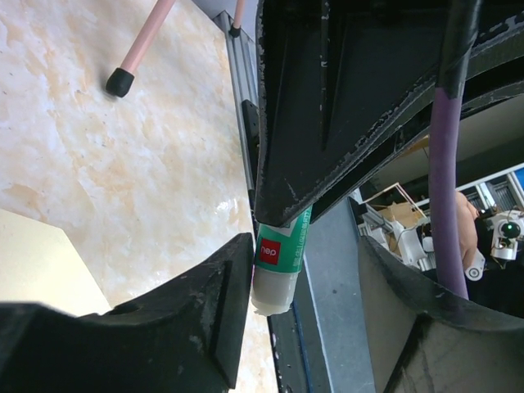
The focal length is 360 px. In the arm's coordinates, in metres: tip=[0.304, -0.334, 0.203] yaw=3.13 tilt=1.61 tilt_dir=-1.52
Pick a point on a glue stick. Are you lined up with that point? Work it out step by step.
Glue stick: pixel (278, 254)
Spot straight below the gripper: (60, 343)
Offset right in the picture ~ -0.012 m (measured in the arm's xy plane; from this camera angle, the point appears right of the landing spot)
Offset up in the picture ~ -0.012 m (measured in the arm's xy plane; from this camera angle, the point appears above the landing spot)
Picture right, in the arm's axes = (cos(yaw), sin(yaw)) = (cos(3.13), sin(3.13)) = (-1.000, 0.012)
Picture up, in the arm's axes = (-sin(yaw), cos(yaw)) = (-0.012, -1.000)
Move = offset right * picture right + offset up * picture up = -0.012 * (-1.000, 0.012) + (-0.012) * (-0.012, -1.000) = (0.012, 0.012) m
Goal = tip + move = (0.304, -0.334) + (0.012, 0.012) = (0.316, -0.322) m
Distance to move = sqrt(0.012**2 + 0.012**2) = 0.017 m
Lined up (within 0.02 m)? 0.017 < 0.02, so yes
